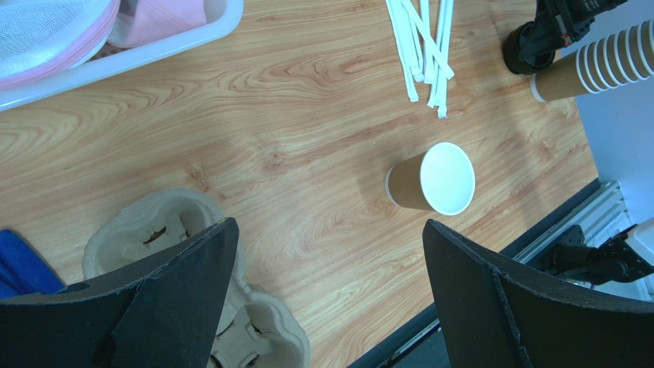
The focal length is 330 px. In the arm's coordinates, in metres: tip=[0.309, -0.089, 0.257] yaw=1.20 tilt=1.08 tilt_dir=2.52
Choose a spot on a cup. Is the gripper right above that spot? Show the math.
Cup: at (430, 180)
Spot straight below the gripper: (235, 233)
Offset right in the picture ≈ 0.208 m
Offset up in the picture ≈ 0.065 m
Picture right, in the arm's axes = (cos(yaw), sin(yaw)) = (cos(1.20), sin(1.20)) = (0.362, 0.932)
Picture up, in the arm's axes = (-sin(yaw), cos(yaw)) = (-0.932, 0.362)
Move = offset right · picture right + offset up · picture up = 0.208 · (0.362, 0.932) + 0.065 · (-0.932, 0.362) = (0.015, 0.217) m
Goal = tip + move = (0.309, -0.089) + (0.015, 0.217) = (0.324, 0.128) m
Distance to move = √(0.015² + 0.217²) = 0.218 m
Lined up (within 0.02 m)? 0.218 ≥ 0.02, so no
